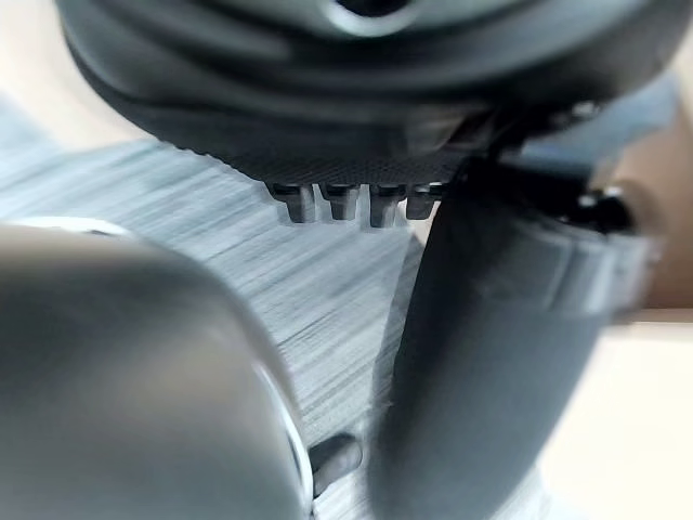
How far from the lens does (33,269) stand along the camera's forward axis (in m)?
0.128

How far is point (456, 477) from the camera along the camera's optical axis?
0.205 feet

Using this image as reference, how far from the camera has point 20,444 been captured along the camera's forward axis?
75mm

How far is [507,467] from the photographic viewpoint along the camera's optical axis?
0.199 feet

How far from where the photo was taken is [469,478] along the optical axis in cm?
6.2

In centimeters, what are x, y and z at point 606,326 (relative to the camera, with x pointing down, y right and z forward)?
(0.8, 3.6, 4.8)

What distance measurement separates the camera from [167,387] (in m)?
0.144

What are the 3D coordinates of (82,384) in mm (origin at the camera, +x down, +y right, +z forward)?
(33, -85, 99)

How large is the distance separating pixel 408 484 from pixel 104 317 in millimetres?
130

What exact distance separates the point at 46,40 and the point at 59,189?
0.288 meters

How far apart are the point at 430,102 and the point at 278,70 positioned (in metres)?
0.018

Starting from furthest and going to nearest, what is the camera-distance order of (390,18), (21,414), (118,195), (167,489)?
(118,195)
(167,489)
(21,414)
(390,18)

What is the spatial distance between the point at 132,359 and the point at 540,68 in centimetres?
14.5

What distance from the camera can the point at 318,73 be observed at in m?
0.038

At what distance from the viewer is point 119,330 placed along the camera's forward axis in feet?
0.420

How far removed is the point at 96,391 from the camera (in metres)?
0.101

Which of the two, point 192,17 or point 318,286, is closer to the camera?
point 192,17

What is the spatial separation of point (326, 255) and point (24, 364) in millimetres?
528

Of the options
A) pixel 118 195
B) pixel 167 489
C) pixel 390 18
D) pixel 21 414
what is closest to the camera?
pixel 390 18

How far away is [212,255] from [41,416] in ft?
1.646

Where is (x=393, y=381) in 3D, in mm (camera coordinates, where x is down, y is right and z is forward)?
(21, 6, 65)

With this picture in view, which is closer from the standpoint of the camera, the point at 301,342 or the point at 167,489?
the point at 167,489

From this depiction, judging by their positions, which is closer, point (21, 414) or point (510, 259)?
point (510, 259)
